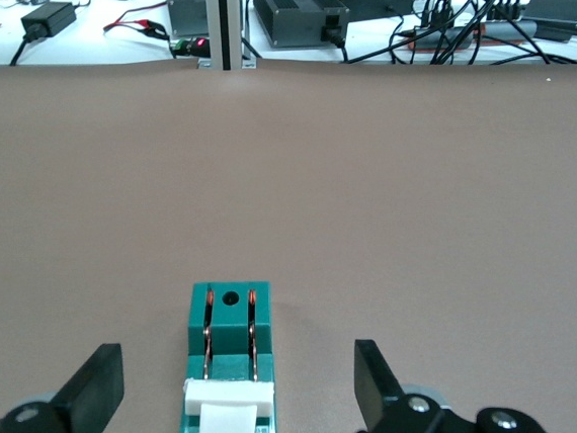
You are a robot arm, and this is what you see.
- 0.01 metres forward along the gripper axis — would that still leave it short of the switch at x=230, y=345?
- yes
